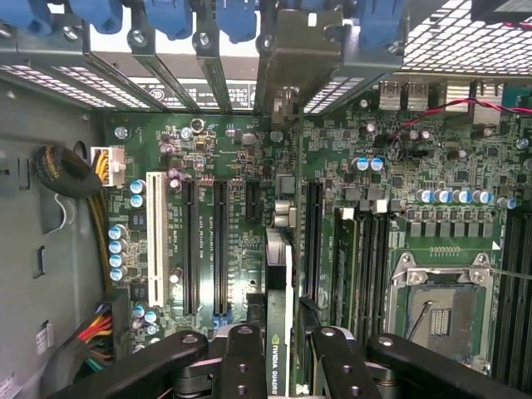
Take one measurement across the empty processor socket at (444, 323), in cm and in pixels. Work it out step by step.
Real size ≈ 4.6 cm
Edges: (408, 323), (470, 323)
Size in pixels = 470 − 408 = 62 px
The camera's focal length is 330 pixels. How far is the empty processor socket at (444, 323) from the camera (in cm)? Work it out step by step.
Depth = focal length × real size ÷ size in pixels = 330 × 4.6 ÷ 62 = 24.5 cm
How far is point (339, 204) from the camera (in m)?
0.221
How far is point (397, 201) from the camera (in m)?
0.204
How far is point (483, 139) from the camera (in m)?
0.222
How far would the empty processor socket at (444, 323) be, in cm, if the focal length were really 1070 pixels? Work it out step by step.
Depth = focal length × real size ÷ size in pixels = 1070 × 4.6 ÷ 62 = 79.4 cm
